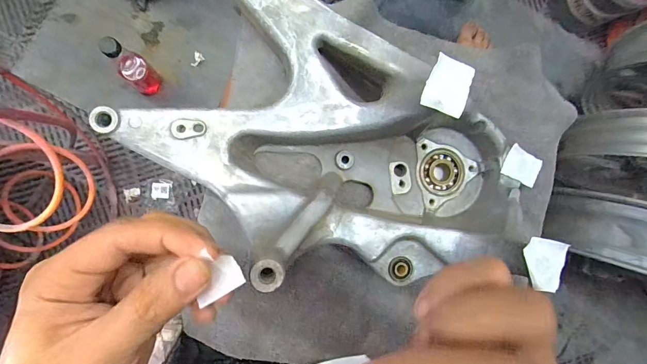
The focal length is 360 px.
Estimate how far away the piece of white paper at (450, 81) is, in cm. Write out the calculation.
Endpoints: (458, 61), (438, 111)
Real size ≈ 3.7 cm
Size in pixels = √((458 - 438)² + (111 - 61)²) = 54 px
Distance from the camera = focal length · real size / size in pixels = 360 · 3.7 / 54 = 24.7 cm
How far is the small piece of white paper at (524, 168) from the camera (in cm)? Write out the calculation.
Endpoints: (504, 156), (539, 173)
Real size ≈ 3.7 cm
Size in pixels = √((539 - 504)² + (173 - 156)²) = 39 px
Distance from the camera = focal length · real size / size in pixels = 360 · 3.7 / 39 = 34.2 cm
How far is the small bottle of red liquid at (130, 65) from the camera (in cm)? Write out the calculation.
Endpoints: (102, 37), (157, 93)
Real size ≈ 14.7 cm
Size in pixels = √((157 - 102)² + (93 - 37)²) = 78 px
Distance from the camera = focal length · real size / size in pixels = 360 · 14.7 / 78 = 67.8 cm
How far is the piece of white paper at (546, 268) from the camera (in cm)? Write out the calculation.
Endpoints: (549, 239), (536, 290)
Real size ≈ 3.6 cm
Size in pixels = √((549 - 536)² + (290 - 239)²) = 53 px
Distance from the camera = focal length · real size / size in pixels = 360 · 3.6 / 53 = 24.5 cm
